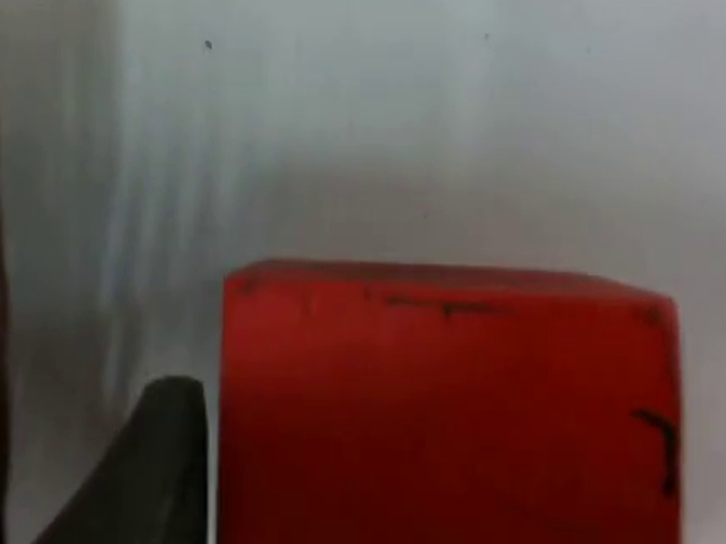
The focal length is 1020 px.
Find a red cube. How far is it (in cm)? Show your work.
Location: (429, 405)
Edges: (220, 402), (679, 402)
Span in the image = 679 − 220 = 459 px
Physical span ≈ 4.5 cm
Distance = focal length × physical span ÷ span in the image = 1020 × 4.5 ÷ 459 = 10.0 cm
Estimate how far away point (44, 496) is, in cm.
15.2
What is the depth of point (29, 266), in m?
0.15
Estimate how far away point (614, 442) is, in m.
0.10
